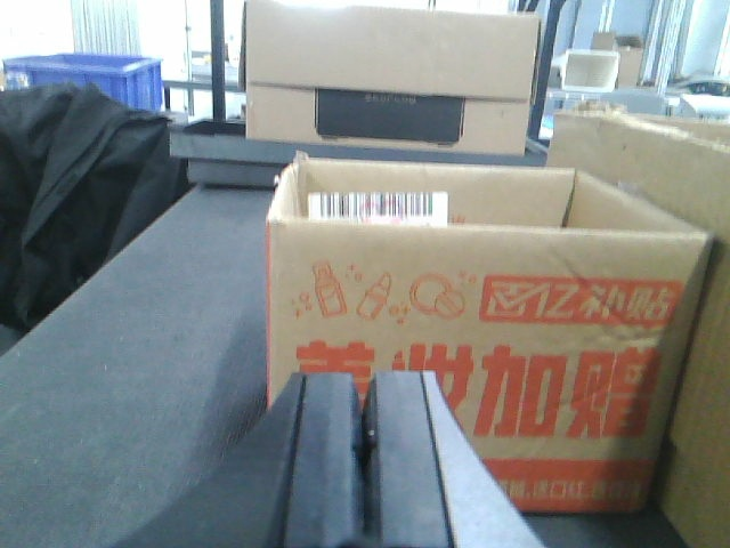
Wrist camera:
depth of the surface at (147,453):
0.326 meters
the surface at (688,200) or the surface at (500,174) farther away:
The surface at (500,174)
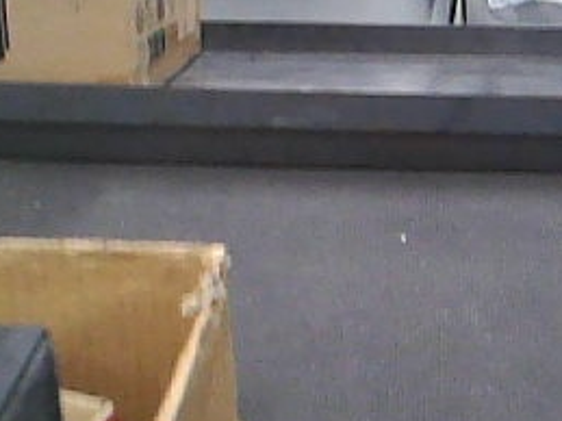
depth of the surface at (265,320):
0.770 meters
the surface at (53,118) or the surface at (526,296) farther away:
The surface at (53,118)
